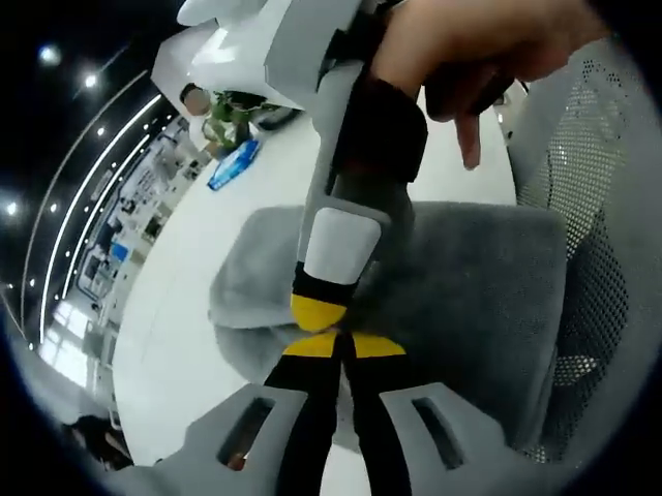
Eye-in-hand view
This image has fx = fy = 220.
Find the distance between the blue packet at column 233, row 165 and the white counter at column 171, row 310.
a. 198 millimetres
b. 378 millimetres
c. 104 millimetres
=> b.
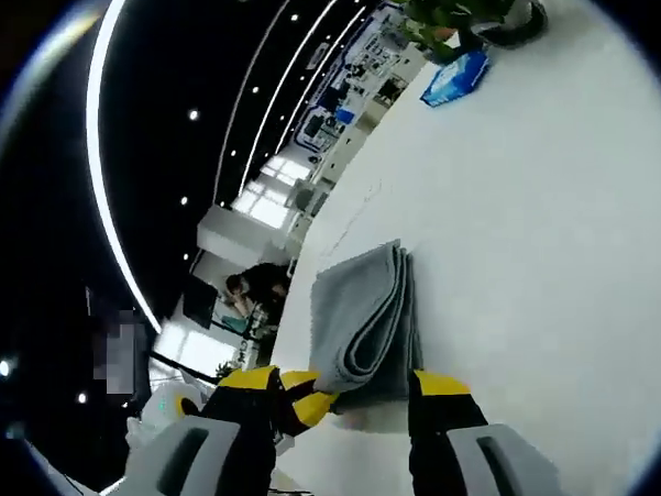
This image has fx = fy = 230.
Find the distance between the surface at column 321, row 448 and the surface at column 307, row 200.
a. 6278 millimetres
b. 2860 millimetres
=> b.
